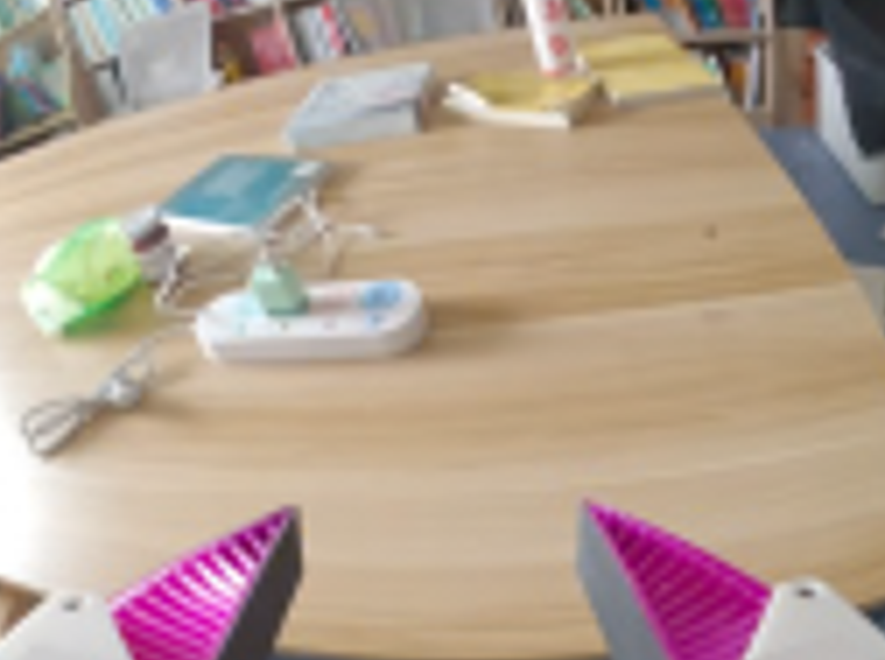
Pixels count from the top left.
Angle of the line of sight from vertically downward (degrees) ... 48°
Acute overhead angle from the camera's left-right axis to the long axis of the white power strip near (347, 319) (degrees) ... 5°
